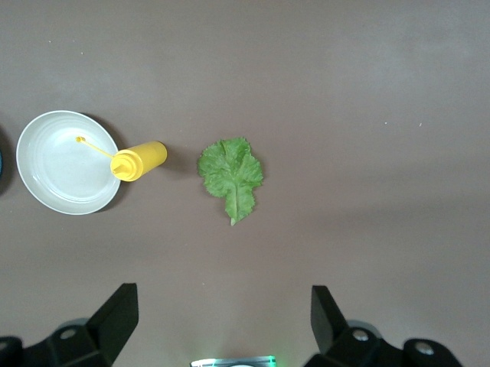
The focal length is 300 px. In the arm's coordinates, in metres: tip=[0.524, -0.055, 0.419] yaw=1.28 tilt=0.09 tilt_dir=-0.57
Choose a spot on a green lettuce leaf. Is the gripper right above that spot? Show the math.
Green lettuce leaf: pixel (230, 171)
Going straight down, the gripper lands at: (244, 173)
Gap right in the picture ≈ -0.025 m
Gap up in the picture ≈ 0.004 m
Picture right, in the arm's axes = (cos(yaw), sin(yaw)) = (cos(1.28), sin(1.28)) = (0.287, 0.958)
Picture up, in the arm's axes = (-sin(yaw), cos(yaw)) = (-0.958, 0.287)
Move = gap right * picture right + gap up * picture up = -0.025 * (0.287, 0.958) + 0.004 * (-0.958, 0.287) = (-0.011, -0.023) m
New position = tip + move = (0.524, -0.055) + (-0.011, -0.023) = (0.513, -0.078) m
Distance to move = sqrt((-0.011)^2 + (-0.023)^2) = 0.025 m
Lined up (within 0.02 m)? 0.025 >= 0.02, so no
